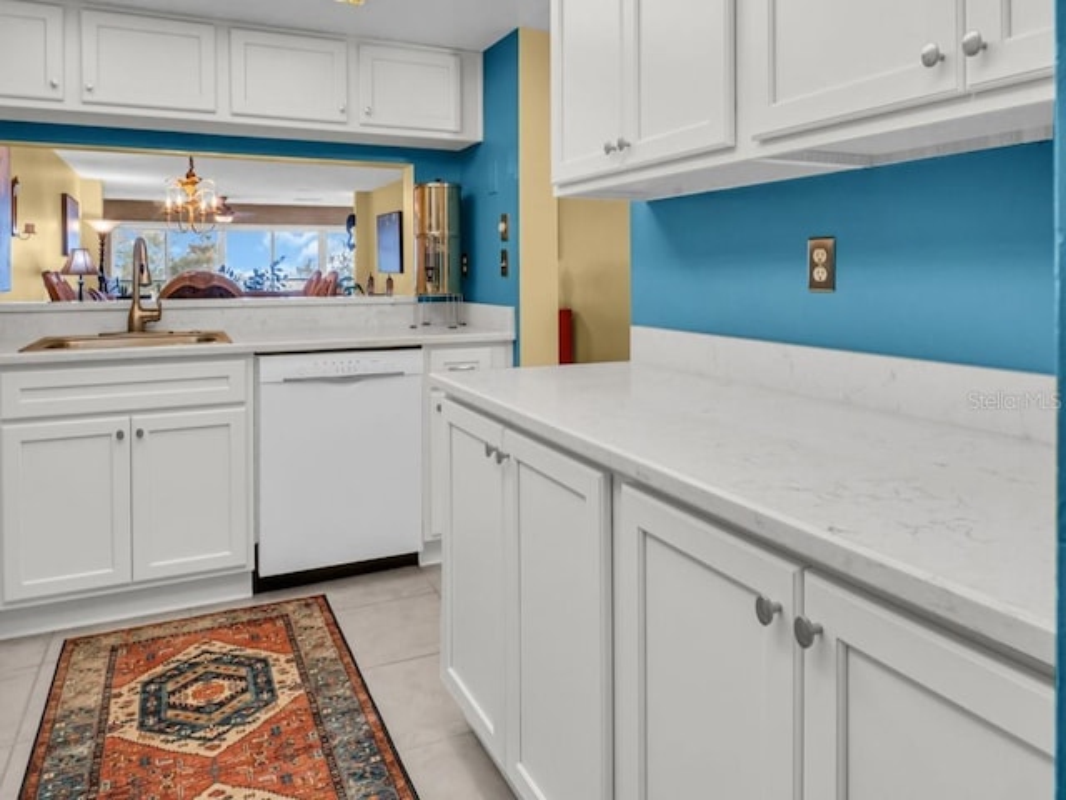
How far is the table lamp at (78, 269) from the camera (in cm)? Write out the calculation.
Endpoints: (79, 247), (82, 301)
Actual size ≈ 22.9 cm
Apparent size = sqrt((82 - 79)^2 + (301 - 247)^2) = 54 px
Focal length ≈ 850 px
Distance = focal length * actual size / apparent size = 850 * 22.9 / 54 = 360.5 cm
